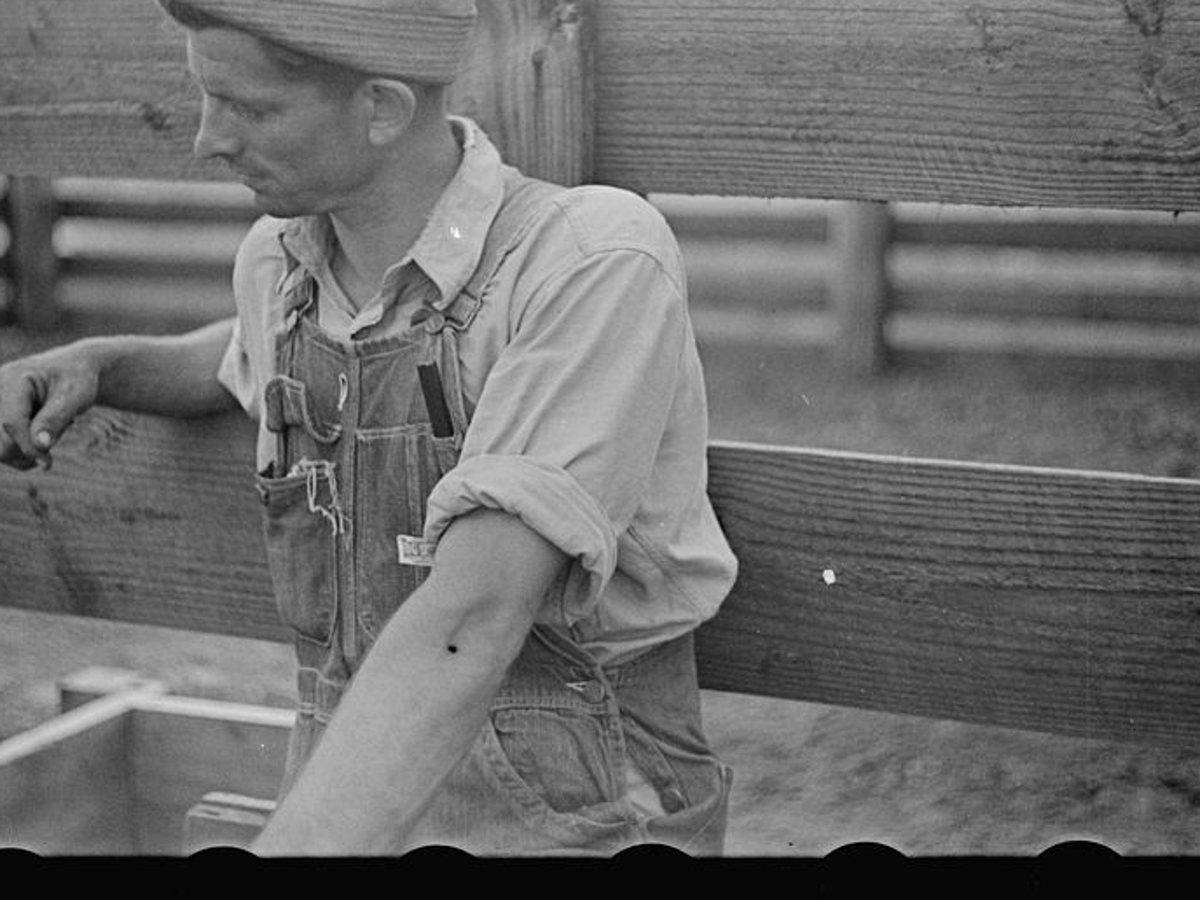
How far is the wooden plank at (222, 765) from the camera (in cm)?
197.4
